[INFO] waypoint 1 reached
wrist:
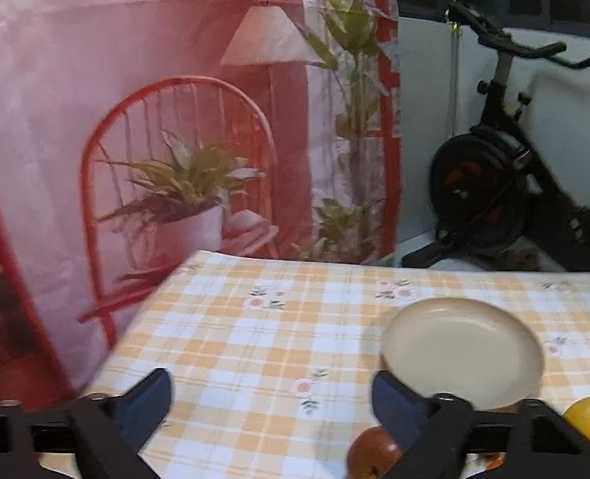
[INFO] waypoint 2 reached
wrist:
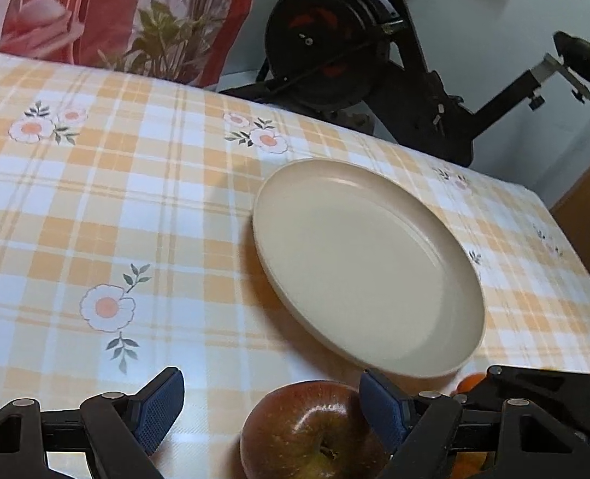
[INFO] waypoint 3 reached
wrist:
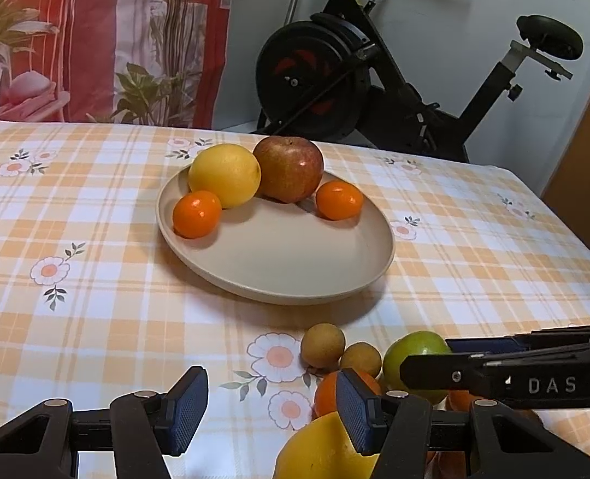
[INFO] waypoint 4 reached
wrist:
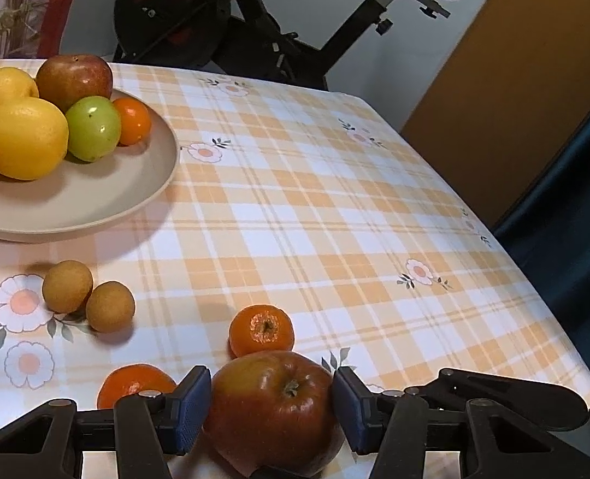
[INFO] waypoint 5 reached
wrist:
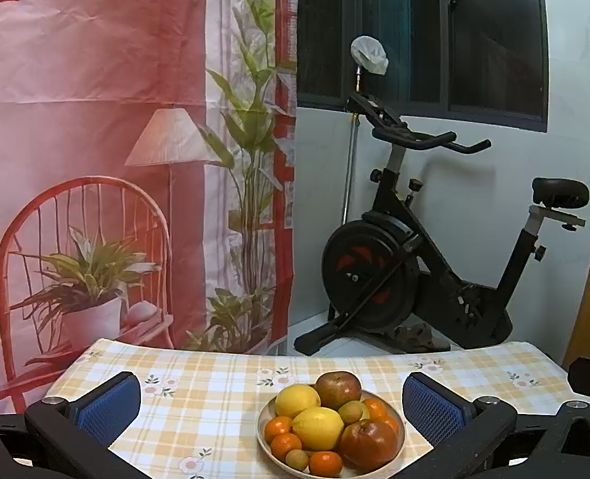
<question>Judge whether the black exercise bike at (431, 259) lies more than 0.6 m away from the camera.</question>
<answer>Yes.</answer>
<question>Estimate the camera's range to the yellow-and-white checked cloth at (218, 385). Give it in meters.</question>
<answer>0.609 m.</answer>
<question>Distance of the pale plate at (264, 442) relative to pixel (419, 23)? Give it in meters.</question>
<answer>1.988 m.</answer>
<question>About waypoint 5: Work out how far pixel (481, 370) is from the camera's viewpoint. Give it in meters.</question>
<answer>0.672 m.</answer>
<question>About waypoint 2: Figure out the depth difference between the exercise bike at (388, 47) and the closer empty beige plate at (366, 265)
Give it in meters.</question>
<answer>0.889 m.</answer>
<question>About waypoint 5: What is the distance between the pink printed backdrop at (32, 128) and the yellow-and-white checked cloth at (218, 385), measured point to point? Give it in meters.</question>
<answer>0.530 m.</answer>
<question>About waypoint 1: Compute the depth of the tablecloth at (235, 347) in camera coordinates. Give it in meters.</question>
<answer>0.481 m.</answer>
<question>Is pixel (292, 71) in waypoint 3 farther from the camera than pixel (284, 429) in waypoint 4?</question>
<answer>Yes.</answer>
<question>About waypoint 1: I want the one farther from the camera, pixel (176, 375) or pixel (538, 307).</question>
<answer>Pixel (538, 307).</answer>
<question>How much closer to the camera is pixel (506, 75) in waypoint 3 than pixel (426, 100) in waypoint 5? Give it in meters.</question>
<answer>0.792 m.</answer>
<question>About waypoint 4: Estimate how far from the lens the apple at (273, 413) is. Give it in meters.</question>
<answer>0.139 m.</answer>
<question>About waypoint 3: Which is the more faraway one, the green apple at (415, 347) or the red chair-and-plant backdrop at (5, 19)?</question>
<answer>The red chair-and-plant backdrop.</answer>
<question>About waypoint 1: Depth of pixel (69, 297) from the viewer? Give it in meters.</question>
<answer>0.594 m.</answer>
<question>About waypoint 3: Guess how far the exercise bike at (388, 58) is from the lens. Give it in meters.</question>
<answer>1.225 m.</answer>
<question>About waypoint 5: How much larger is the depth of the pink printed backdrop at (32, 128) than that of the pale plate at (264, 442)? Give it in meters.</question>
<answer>0.103 m.</answer>
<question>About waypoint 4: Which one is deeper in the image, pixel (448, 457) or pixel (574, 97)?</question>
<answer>Pixel (574, 97).</answer>
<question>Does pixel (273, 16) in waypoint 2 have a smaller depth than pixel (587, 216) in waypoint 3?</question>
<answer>No.</answer>
